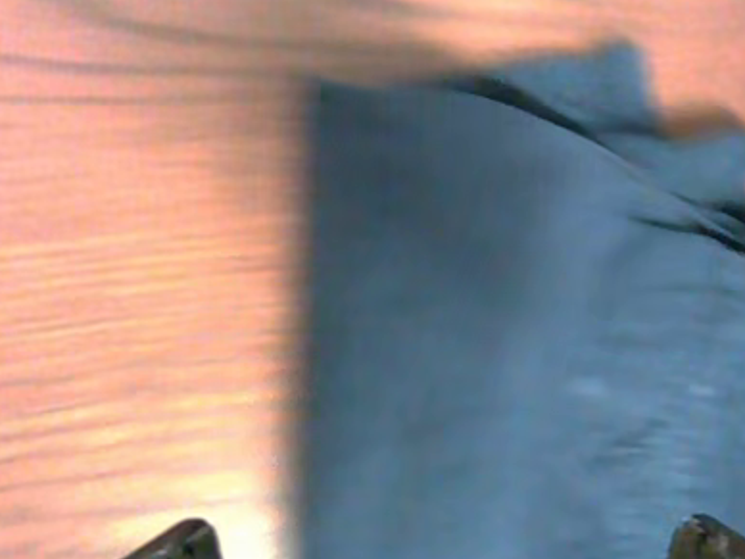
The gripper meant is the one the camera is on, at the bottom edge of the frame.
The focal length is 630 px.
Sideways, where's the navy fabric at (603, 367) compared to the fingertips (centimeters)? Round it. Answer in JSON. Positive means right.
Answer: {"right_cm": 7}
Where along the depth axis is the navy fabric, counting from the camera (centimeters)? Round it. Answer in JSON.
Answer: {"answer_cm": 27}
